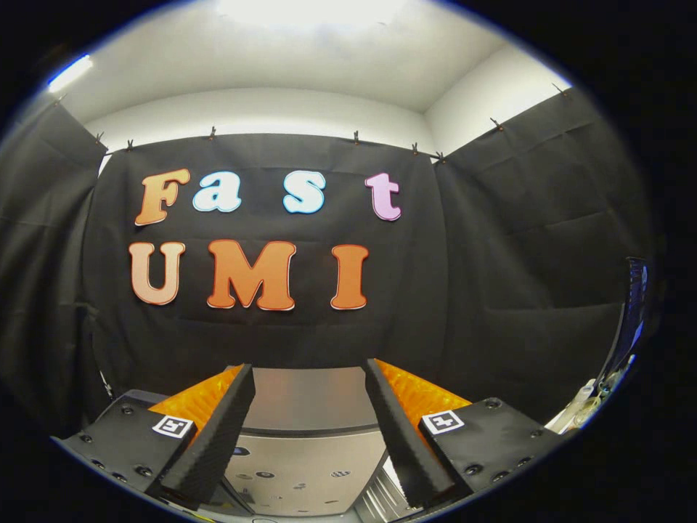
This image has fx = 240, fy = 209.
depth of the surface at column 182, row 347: 671 millimeters.
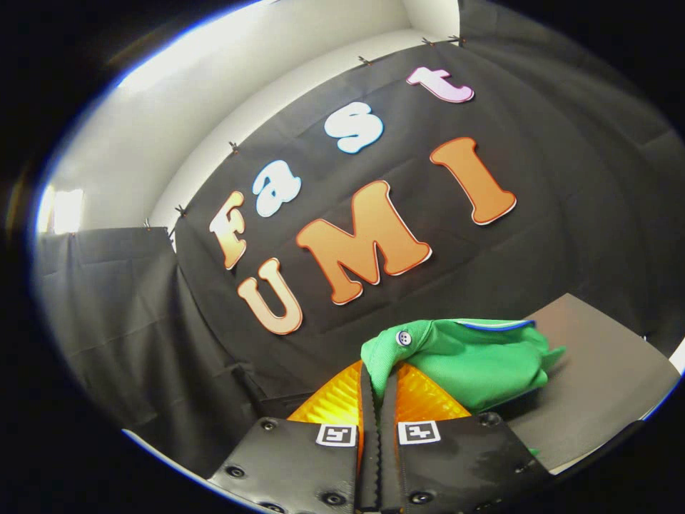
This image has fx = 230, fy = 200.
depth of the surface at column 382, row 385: 102 millimeters.
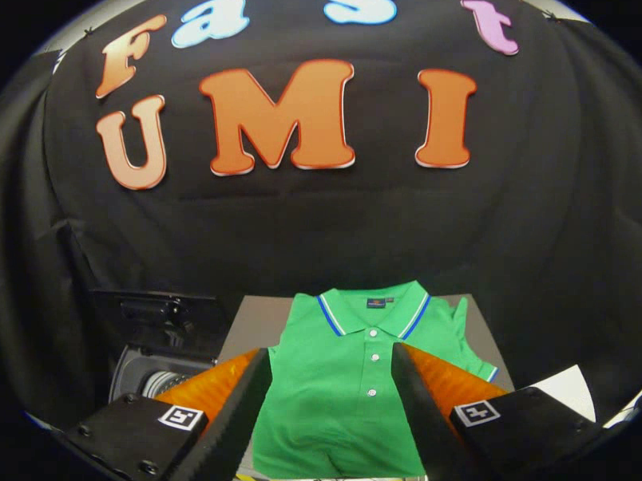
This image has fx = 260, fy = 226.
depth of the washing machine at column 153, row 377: 485 millimeters.
